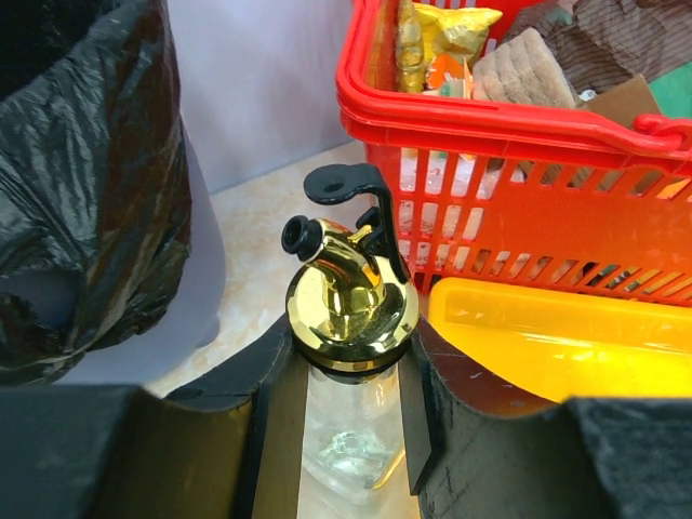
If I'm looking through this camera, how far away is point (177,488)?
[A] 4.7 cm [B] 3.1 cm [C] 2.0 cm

[A]

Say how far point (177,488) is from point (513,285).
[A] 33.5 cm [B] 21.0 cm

[A]

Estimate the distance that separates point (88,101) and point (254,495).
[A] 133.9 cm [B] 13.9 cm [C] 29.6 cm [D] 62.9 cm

[B]

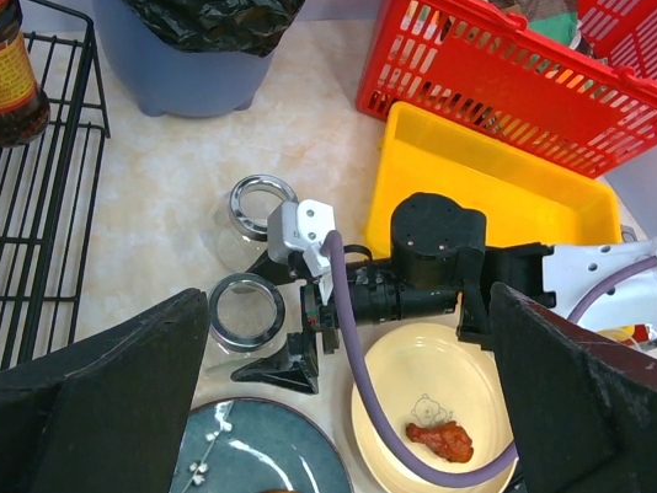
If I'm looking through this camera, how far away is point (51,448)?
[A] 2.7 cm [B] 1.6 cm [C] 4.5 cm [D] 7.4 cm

[D]

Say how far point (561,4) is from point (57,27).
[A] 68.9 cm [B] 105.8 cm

[A]

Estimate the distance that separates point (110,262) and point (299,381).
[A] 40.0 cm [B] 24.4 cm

[B]

